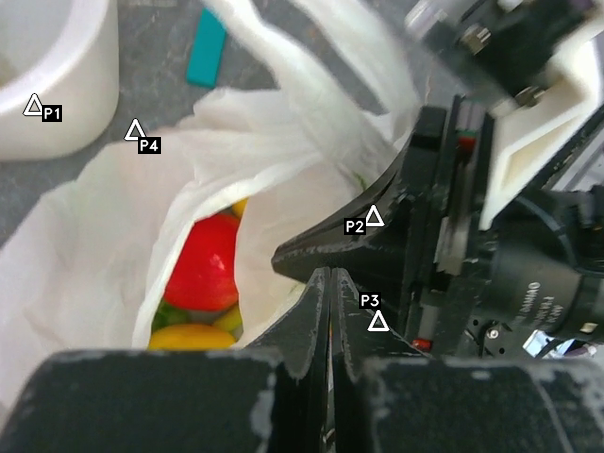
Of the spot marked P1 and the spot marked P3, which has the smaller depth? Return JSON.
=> {"answer": "spot marked P3"}
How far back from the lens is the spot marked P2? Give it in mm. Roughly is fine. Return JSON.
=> {"answer_mm": 162}
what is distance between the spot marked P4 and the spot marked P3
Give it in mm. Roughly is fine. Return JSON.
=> {"answer_mm": 348}
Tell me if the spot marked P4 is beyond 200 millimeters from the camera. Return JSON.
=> {"answer": true}
